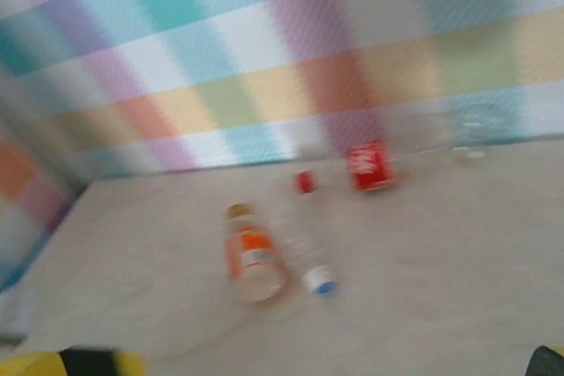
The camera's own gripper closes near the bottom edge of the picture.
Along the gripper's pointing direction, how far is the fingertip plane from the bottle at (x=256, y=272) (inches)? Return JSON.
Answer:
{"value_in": 14.7}
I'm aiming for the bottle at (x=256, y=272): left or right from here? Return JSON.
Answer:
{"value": "left"}
